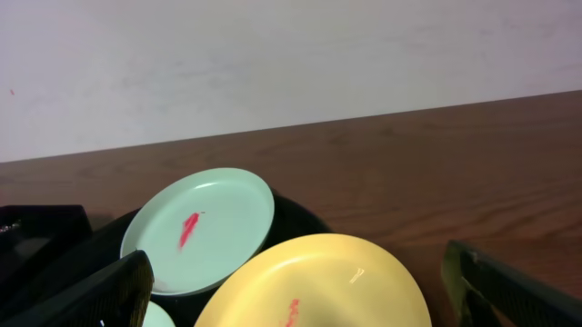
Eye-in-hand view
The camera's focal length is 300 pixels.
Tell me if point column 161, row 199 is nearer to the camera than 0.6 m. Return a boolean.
true
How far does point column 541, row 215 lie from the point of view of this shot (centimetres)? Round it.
Looks like 31 cm.
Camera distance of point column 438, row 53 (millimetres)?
535 mm from the camera.
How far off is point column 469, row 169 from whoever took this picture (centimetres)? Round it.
The depth is 40 cm.
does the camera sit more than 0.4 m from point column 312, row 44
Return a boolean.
true
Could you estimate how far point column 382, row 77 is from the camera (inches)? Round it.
Roughly 22 in from the viewpoint.
